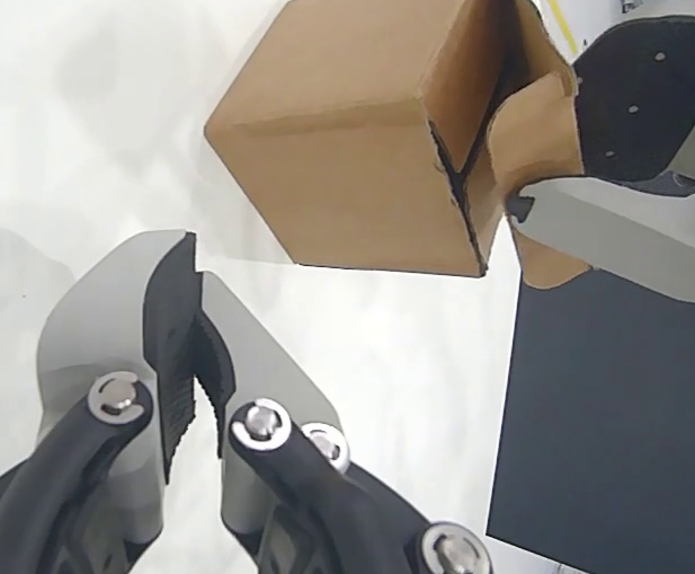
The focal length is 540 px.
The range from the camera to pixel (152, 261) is 8.9 centimeters.
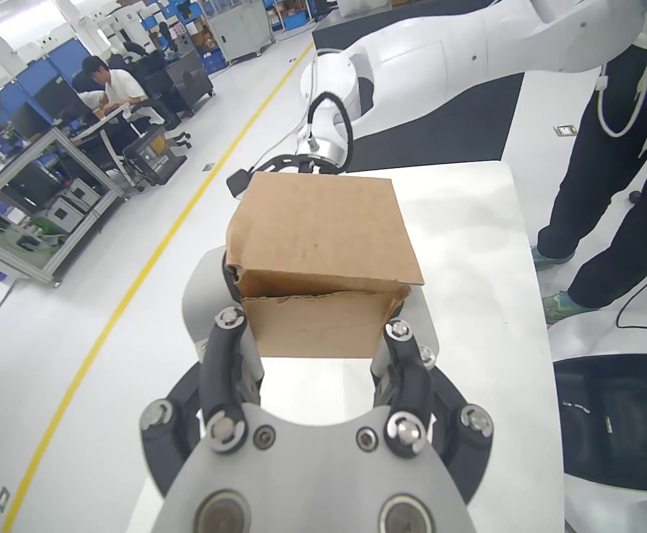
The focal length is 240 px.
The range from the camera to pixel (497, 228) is 44.9 centimeters.
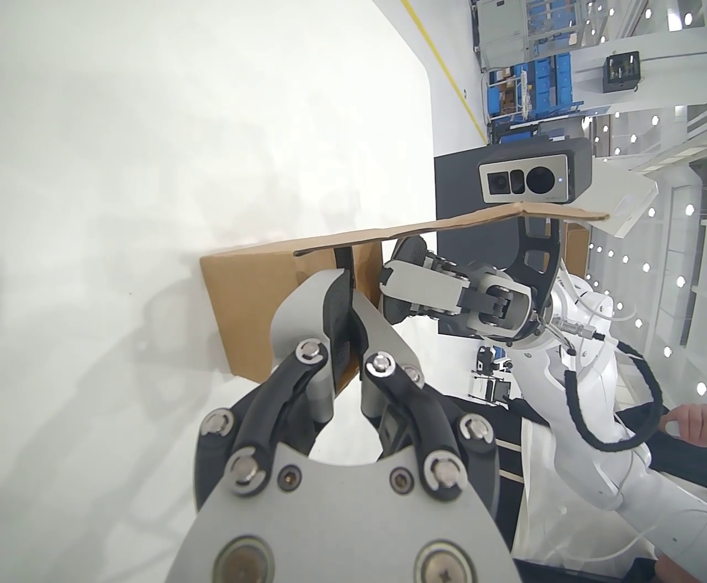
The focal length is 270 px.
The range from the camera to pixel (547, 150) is 15.9 centimeters.
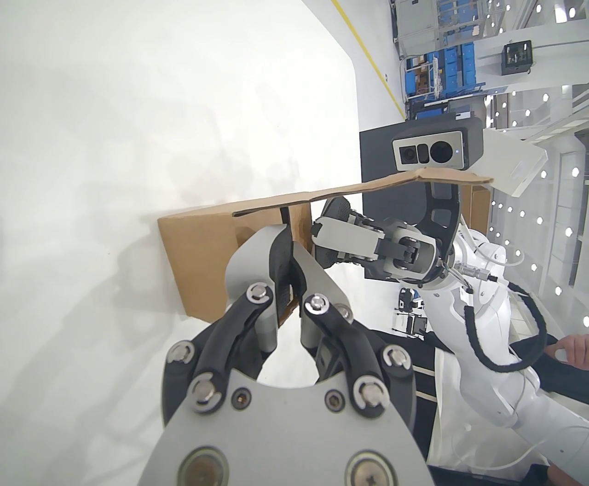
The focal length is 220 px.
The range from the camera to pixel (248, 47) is 21.8 centimeters.
